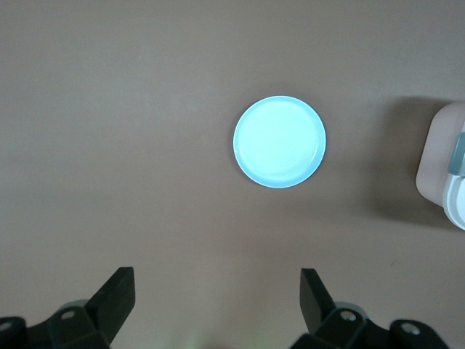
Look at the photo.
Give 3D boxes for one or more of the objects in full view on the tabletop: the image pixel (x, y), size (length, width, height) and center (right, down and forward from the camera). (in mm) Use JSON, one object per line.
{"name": "light blue round plate", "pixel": [279, 142], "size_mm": [181, 181, 15], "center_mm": [96, -65, 581]}

